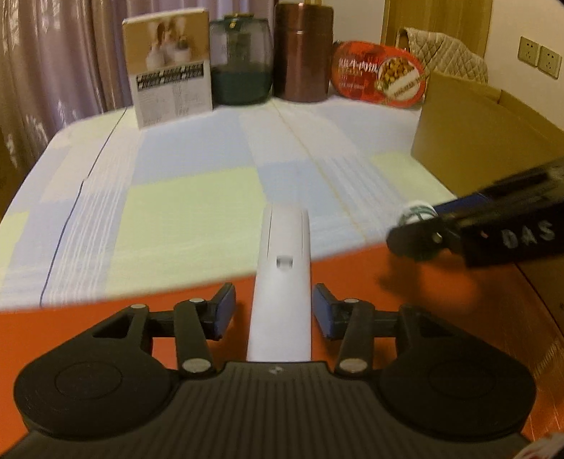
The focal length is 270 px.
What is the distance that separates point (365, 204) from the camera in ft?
0.851

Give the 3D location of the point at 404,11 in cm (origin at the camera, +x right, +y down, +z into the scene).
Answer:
(30.8, -53.6, 44.9)

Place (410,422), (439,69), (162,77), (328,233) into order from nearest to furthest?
(410,422)
(328,233)
(162,77)
(439,69)

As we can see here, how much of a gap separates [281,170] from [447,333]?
25.1cm

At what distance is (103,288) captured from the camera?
0.579ft

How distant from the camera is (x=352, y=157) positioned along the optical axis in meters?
0.323

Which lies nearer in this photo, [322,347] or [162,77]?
[322,347]

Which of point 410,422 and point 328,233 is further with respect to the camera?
point 328,233

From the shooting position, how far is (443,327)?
0.075m

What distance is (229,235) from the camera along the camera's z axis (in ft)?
0.733

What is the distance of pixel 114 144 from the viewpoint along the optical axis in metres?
0.335

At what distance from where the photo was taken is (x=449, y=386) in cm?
4.7

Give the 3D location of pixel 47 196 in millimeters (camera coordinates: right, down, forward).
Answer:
(-304, -41, 248)

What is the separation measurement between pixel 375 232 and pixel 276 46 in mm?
381

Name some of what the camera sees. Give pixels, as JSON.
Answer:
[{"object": "long white remote control", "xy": [282, 282]}]

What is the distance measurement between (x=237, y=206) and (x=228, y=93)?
0.880 ft

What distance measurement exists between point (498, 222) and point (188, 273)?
195mm

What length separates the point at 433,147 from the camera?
293mm
